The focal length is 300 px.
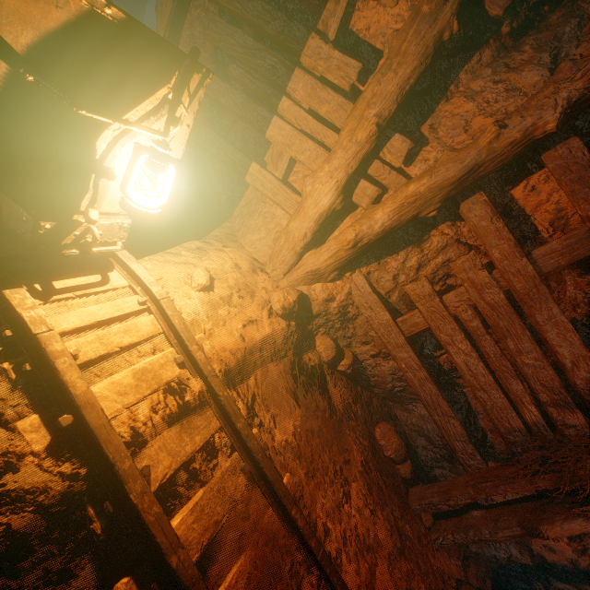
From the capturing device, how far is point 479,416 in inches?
146

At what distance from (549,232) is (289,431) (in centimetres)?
303

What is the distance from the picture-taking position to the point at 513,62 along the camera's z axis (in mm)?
2715

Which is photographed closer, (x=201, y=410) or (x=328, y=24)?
(x=201, y=410)

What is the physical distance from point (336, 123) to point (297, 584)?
12.4 feet

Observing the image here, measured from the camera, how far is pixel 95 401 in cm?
144

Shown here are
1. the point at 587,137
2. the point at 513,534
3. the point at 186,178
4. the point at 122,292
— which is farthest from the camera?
the point at 186,178

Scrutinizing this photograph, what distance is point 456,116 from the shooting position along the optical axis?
284 cm

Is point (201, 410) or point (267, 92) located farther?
point (267, 92)

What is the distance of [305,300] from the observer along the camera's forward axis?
3.29m

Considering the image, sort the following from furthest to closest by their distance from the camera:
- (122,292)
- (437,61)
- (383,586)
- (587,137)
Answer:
(437,61) > (587,137) > (383,586) > (122,292)

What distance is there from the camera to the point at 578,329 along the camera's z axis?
3.00 meters

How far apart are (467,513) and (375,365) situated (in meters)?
1.88

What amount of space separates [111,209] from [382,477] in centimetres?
350

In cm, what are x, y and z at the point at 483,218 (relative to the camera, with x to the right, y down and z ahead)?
(173, -71, 271)

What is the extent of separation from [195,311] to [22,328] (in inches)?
41.9

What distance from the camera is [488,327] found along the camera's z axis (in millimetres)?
3367

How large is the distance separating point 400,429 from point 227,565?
324 centimetres

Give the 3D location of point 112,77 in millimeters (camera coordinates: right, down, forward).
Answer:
(-826, -980, 1331)

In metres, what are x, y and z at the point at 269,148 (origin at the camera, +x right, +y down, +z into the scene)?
(-0.33, -1.90, 3.83)

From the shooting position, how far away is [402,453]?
3588 millimetres

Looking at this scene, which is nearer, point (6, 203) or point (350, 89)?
point (6, 203)

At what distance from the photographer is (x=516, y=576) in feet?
13.9
